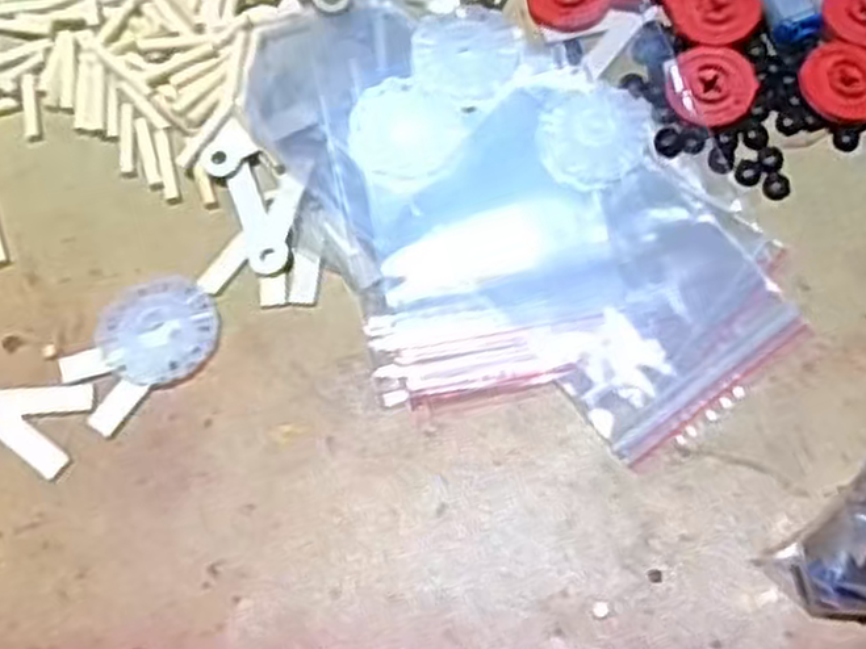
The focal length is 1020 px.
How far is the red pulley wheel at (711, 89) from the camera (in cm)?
38.0
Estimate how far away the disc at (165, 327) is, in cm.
35.3
